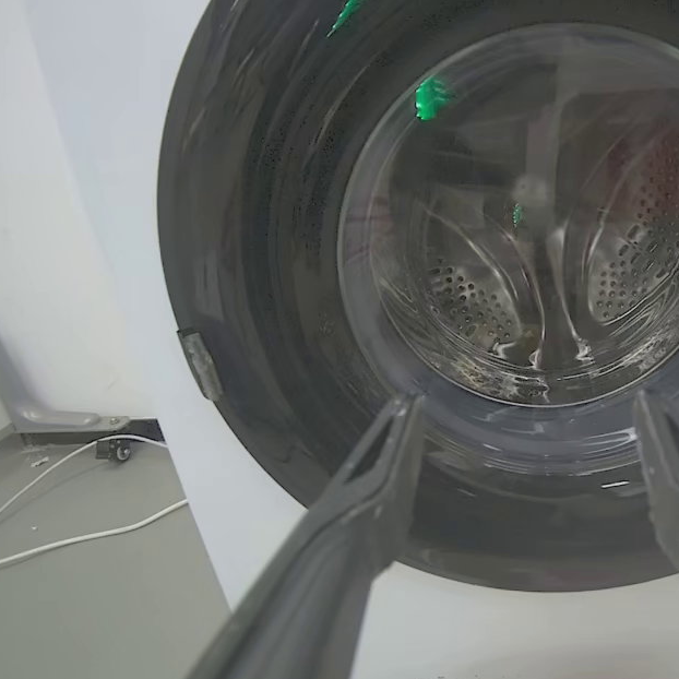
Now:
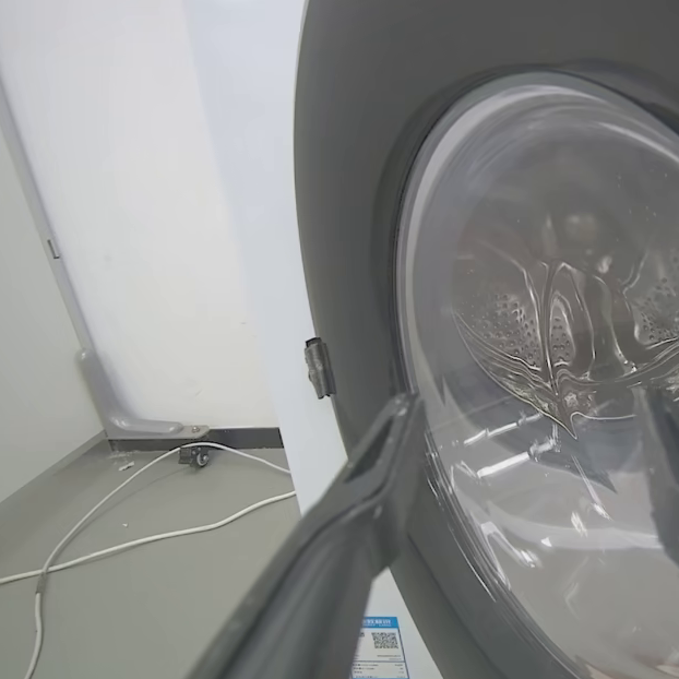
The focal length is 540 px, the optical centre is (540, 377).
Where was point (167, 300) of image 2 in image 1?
[73, 278]
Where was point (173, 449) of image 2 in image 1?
[89, 442]
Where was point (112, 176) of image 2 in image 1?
[3, 138]
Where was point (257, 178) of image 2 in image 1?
[100, 122]
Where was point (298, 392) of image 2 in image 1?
[177, 386]
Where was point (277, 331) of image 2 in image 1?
[143, 313]
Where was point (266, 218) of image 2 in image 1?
[117, 173]
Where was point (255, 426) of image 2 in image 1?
hidden
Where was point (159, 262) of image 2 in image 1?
[62, 235]
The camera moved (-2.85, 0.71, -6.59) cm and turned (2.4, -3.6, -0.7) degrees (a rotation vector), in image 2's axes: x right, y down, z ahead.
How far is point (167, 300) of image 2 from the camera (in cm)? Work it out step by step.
Same point in image 1: (73, 278)
Lens distortion: too large to triangulate
Depth by eye: about 106.5 cm
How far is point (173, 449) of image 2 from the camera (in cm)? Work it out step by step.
Same point in image 1: (89, 442)
Lens distortion: too large to triangulate
Depth by eye: about 118.4 cm
